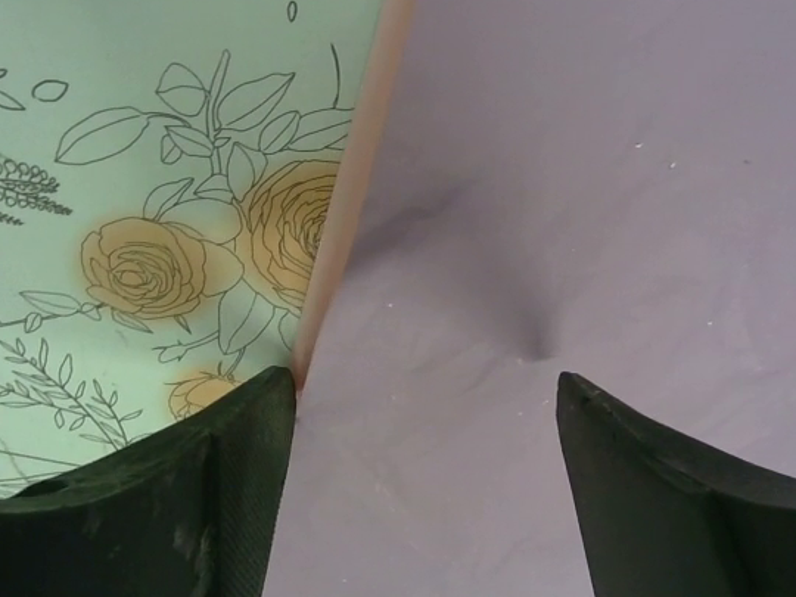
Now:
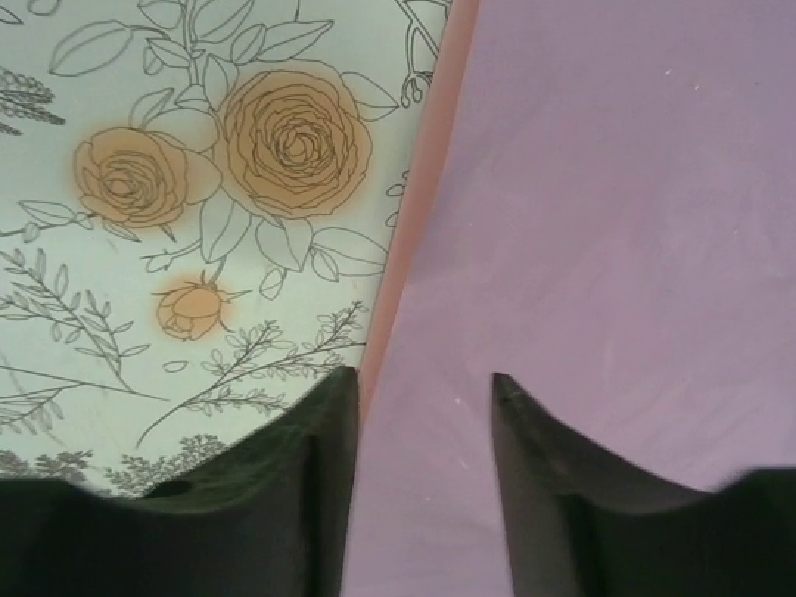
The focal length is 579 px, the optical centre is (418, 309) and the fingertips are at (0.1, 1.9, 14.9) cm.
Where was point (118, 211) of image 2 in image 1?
[129, 302]
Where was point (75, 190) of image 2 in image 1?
[82, 281]
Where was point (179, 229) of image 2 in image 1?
[194, 320]
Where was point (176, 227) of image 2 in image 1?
[191, 319]
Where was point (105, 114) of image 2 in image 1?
[116, 204]
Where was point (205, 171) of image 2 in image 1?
[226, 263]
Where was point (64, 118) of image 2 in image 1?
[70, 208]
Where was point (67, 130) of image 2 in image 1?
[73, 220]
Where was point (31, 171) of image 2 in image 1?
[34, 261]
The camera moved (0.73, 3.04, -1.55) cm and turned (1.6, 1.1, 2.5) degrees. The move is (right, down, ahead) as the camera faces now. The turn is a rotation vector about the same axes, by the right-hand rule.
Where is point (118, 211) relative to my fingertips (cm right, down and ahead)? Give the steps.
In image 1: (129, 302)
Lens distortion: small
Without the rotation = (129, 302) rotated by (-1.6, -1.1, -2.5) degrees = (115, 331)
Disparity in y = 331 − 211 = 120 px
Pixels from centre = 331 − 309 = 22 px
Depth = (focal length × move down − pixels from centre × move ahead) / disparity = (579 × 3.04 − 22 × (-1.55)) / 120 = (1760.16 − (-34.1)) / 120 = 1794.26 / 120 = 15.0 cm
Right of the camera = (x − centre x) × depth / focal length = (118 − 418) × 15.0 / 579 = -7.8 cm
Down from the camera = (y − centre y) × depth / focal length = (211 − 309) × 15.0 / 579 = -2.5 cm
Offset = (right, down, depth) − fingertips = (-7.8, -2.5, 15.0) − (0.1, 1.9, 14.9) = (-7.9, -4.4, 0.1) cm
Would the fingertips close on that exact spot? no
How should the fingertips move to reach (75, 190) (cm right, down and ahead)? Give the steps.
In image 1: (82, 281)
Lens distortion: small
Without the rotation = (82, 281) rotated by (-1.6, -1.1, -2.5) degrees = (67, 312)
Disparity in y = 312 − 190 = 122 px
Pixels from centre = 312 − 309 = 3 px
Depth = (focal length × move down − pixels from centre × move ahead) / disparity = (579 × 3.04 − 3 × (-1.55)) / 122 = (1760.16 − (-4.65)) / 122 = 1764.81 / 122 = 14.5 cm
Right of the camera = (x − centre x) × depth / focal length = (75 − 418) × 14.5 / 579 = -8.6 cm
Down from the camera = (y − centre y) × depth / focal length = (190 − 309) × 14.5 / 579 = -3.0 cm
Offset = (right, down, depth) − fingertips = (-8.6, -3.0, 14.5) − (0.1, 1.9, 14.9) = (-8.7, -4.9, -0.4) cm
Would the fingertips close on that exact spot? no
